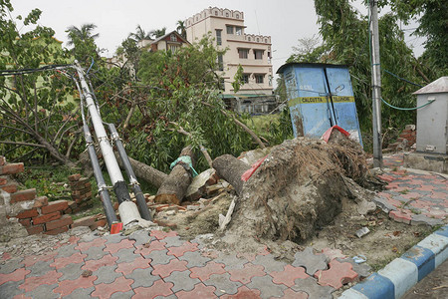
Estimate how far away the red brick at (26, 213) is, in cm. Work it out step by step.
Opposite edges: (16, 216), (39, 212)
True span ~ 26.7 cm
Span in the image = sqrt((39 - 16)**2 + (216 - 212)**2) = 23 px
Focal length ~ 300 px
Distance = focal length * true span / span in the image = 300 * 26.7 / 23 = 348.3 cm
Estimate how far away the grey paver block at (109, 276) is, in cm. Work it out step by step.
Opposite edges: (93, 275), (121, 273)
True span ~ 22.9 cm
Span in the image = sqrt((121 - 93)**2 + (275 - 273)**2) = 28 px
Distance = focal length * true span / span in the image = 300 * 22.9 / 28 = 245.4 cm
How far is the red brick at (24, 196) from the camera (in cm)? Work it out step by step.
Opposite edges: (10, 197), (36, 193)
True span ~ 29.9 cm
Span in the image = sqrt((36 - 10)**2 + (197 - 193)**2) = 26 px
Distance = focal length * true span / span in the image = 300 * 29.9 / 26 = 345.0 cm
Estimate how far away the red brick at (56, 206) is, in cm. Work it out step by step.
Opposite edges: (41, 209), (68, 204)
True span ~ 33.7 cm
Span in the image = sqrt((68 - 41)**2 + (209 - 204)**2) = 27 px
Distance = focal length * true span / span in the image = 300 * 33.7 / 27 = 374.4 cm
